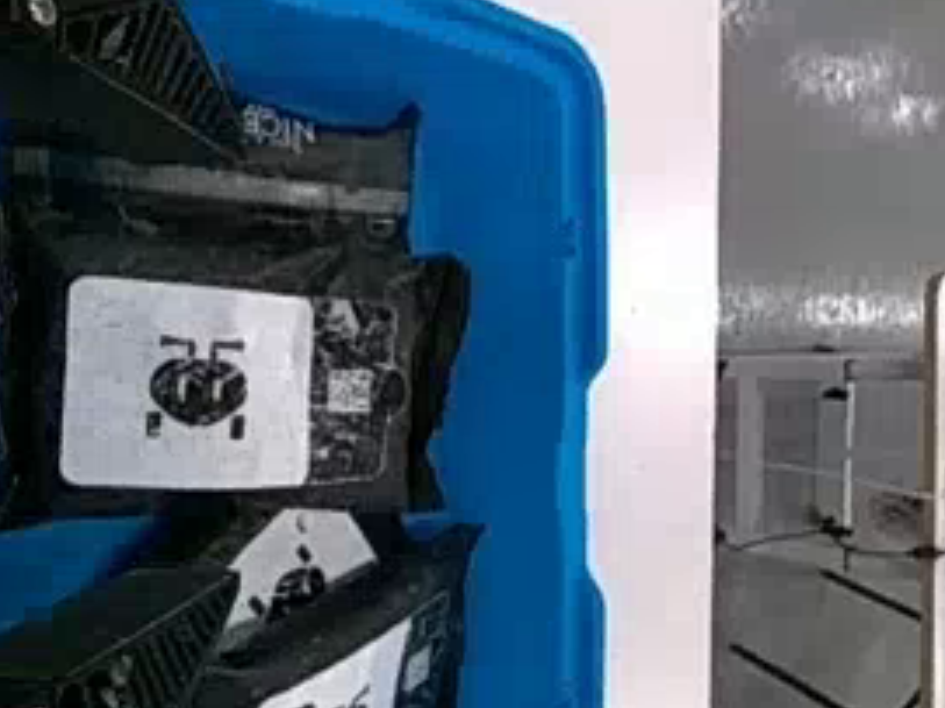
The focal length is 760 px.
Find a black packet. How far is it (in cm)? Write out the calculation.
Position in the image: (381, 298)
Opposite edges: (220, 212), (227, 491)
Size in the image = √((227 − 220)² + (491 − 212)²) = 279 px
Physical size ≈ 8.3 cm
Depth = focal length × physical size ÷ size in the image = 760 × 8.3 ÷ 279 = 22.6 cm
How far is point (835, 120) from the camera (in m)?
2.162
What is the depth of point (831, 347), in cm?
219.1
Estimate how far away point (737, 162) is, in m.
1.840
